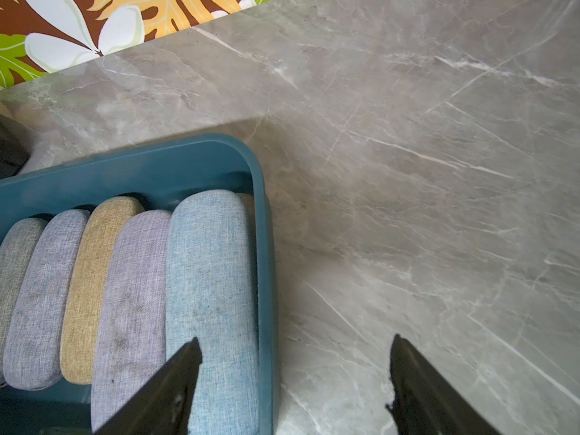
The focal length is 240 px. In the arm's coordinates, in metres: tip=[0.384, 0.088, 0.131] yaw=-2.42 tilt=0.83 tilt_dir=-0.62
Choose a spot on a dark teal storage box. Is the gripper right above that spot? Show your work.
Dark teal storage box: pixel (159, 173)
Where the gripper would land: (324, 331)
Error right in the picture ≈ -0.145 m
Error up in the picture ≈ 0.127 m
Picture right, in the arm's axes = (cos(yaw), sin(yaw)) = (cos(-2.42), sin(-2.42)) = (-0.751, -0.661)
Picture up, in the arm's axes = (-sin(yaw), cos(yaw)) = (0.661, -0.751)
Move = error right × picture right + error up × picture up = -0.145 × (-0.751, -0.661) + 0.127 × (0.661, -0.751) = (0.193, 0.000) m
Target = tip + move = (0.384, 0.088) + (0.193, 0.000) = (0.577, 0.088) m
Length of the move = √(0.193² + 0.000²) = 0.193 m
Lined up (within 0.02 m)? 0.193 ≥ 0.02, so no
